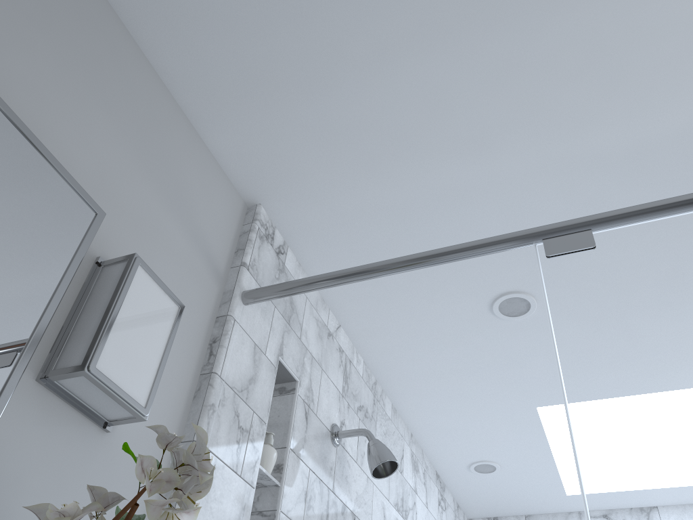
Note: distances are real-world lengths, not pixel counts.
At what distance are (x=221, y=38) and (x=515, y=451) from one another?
5.08m

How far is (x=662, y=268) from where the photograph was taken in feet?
16.5

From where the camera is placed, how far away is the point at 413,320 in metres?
5.88

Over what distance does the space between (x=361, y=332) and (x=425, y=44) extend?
4847 millimetres

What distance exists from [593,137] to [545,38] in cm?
31

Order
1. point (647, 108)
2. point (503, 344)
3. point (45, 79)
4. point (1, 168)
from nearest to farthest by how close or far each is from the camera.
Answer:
point (1, 168) → point (45, 79) → point (647, 108) → point (503, 344)

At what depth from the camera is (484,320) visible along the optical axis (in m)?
5.64

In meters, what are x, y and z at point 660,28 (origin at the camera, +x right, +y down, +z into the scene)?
(0.66, -0.49, 1.26)

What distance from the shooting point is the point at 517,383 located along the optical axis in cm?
547

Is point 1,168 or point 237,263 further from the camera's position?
point 237,263

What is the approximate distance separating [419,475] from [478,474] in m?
0.57

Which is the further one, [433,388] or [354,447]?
[433,388]

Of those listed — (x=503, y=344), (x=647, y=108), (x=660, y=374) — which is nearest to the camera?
(x=647, y=108)

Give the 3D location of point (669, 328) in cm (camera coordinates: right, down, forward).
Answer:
(267, 57, 496)

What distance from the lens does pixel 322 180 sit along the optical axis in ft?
5.36

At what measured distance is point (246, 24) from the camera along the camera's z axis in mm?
1328

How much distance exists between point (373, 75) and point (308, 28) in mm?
180

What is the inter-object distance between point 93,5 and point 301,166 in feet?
1.99

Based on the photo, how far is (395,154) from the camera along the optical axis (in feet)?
5.09

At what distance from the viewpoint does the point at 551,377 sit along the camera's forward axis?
17.6 ft

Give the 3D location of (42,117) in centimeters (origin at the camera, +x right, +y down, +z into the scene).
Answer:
(-54, -25, 106)

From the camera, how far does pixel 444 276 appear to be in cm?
585
